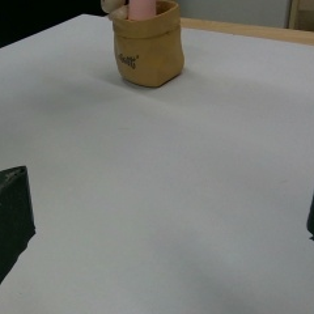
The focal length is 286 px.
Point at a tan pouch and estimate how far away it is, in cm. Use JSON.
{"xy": [148, 45], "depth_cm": 30.0}
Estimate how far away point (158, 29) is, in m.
0.291
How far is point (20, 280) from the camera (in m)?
0.174
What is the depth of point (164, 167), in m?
0.227
